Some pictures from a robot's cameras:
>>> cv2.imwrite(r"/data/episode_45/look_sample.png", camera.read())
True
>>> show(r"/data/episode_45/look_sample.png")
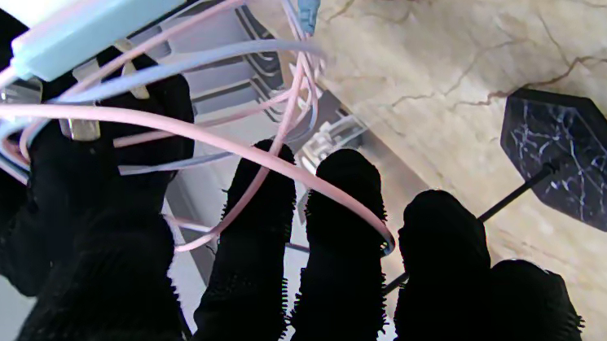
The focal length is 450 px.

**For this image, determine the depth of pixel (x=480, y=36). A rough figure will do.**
About 28 cm.

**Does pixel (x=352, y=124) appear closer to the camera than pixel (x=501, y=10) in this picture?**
No.

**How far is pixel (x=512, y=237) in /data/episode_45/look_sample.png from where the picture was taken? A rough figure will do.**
About 41 cm.

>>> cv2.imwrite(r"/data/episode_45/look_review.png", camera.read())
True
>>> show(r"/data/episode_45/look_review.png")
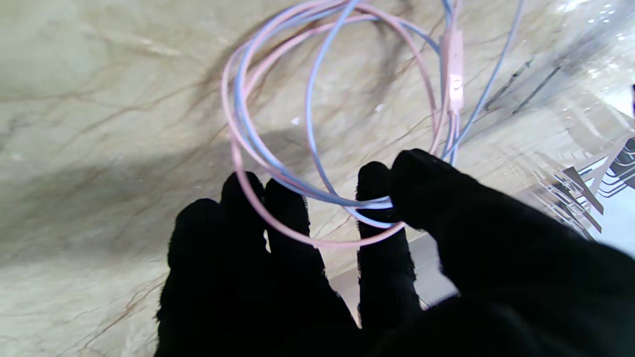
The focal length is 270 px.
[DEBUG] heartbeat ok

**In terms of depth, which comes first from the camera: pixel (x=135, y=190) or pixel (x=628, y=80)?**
Pixel (x=135, y=190).

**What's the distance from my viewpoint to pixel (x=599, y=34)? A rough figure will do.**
About 19 cm.

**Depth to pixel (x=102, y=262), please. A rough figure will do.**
About 15 cm.

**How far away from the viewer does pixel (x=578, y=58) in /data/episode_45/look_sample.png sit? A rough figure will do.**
About 22 cm.

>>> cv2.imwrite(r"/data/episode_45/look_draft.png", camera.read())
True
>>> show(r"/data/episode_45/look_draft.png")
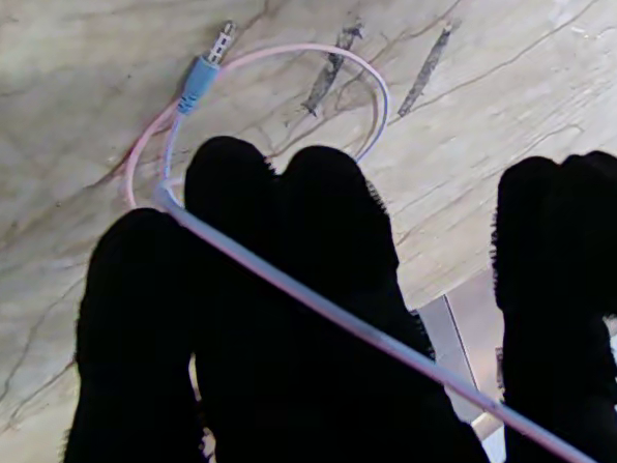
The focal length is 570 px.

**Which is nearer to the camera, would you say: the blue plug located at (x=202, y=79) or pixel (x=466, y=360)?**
The blue plug located at (x=202, y=79).

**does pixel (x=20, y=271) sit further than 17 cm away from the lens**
Yes.

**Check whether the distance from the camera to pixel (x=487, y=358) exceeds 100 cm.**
No.

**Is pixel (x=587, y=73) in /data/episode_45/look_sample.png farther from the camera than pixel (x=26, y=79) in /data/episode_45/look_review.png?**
Yes.

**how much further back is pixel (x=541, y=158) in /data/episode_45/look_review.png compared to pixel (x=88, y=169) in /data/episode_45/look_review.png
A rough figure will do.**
About 32 cm.

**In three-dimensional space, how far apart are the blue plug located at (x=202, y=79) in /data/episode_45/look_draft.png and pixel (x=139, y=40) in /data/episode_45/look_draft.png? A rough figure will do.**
About 2 cm.

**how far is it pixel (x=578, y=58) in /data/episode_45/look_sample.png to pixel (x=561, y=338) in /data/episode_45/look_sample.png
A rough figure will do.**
About 18 cm.

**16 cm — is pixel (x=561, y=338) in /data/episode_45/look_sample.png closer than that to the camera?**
Yes.

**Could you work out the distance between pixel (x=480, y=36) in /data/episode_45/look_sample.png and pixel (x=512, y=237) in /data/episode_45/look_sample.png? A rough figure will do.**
About 21 cm.

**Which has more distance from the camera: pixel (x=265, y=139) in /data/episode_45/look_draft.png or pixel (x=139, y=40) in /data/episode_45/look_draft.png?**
Pixel (x=265, y=139) in /data/episode_45/look_draft.png.

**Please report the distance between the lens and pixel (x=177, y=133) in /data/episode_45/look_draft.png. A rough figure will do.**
About 20 cm.

